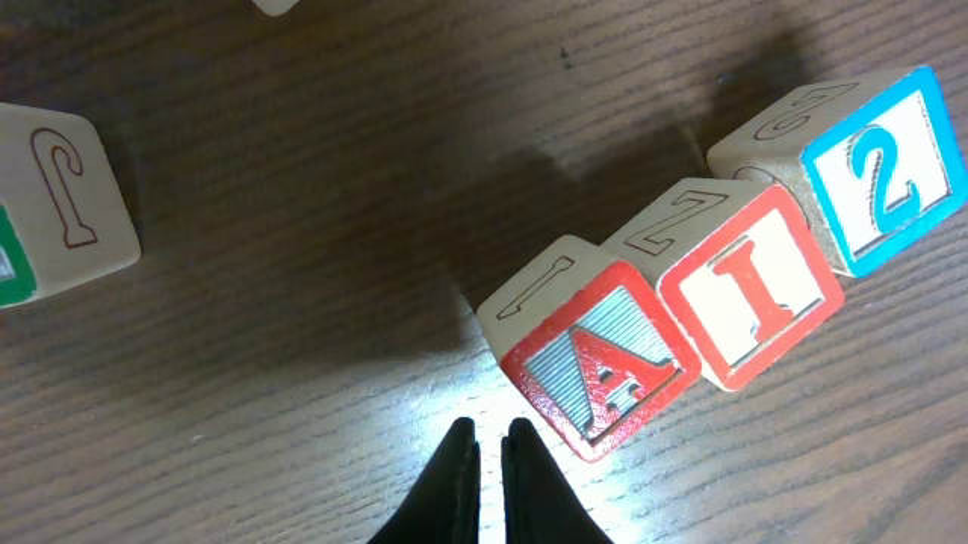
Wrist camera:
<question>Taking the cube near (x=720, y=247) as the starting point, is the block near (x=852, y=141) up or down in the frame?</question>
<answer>up</answer>
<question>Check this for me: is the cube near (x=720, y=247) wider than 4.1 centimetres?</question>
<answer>no</answer>
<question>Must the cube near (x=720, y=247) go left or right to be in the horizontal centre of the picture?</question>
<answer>left</answer>
